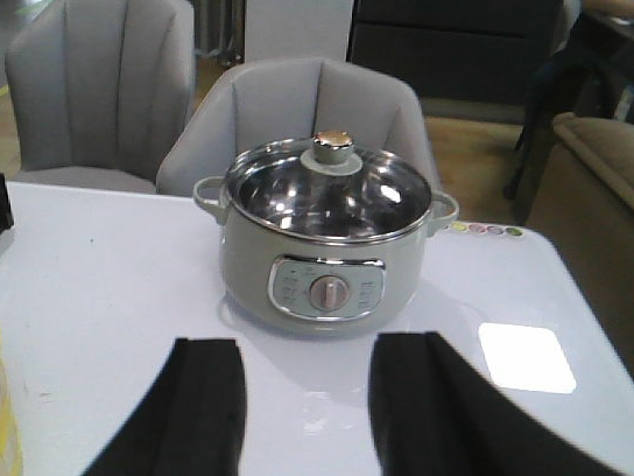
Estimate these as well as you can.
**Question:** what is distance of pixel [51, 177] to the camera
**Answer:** 1.465 m.

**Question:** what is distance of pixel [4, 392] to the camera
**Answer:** 0.447 m.

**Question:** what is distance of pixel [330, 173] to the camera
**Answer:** 0.626 m.

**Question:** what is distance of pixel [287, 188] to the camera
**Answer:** 0.640 m.

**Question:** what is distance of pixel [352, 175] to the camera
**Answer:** 0.636 m.

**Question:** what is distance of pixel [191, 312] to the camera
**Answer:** 0.669 m.

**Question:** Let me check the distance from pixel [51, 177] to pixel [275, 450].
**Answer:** 1.193 m.

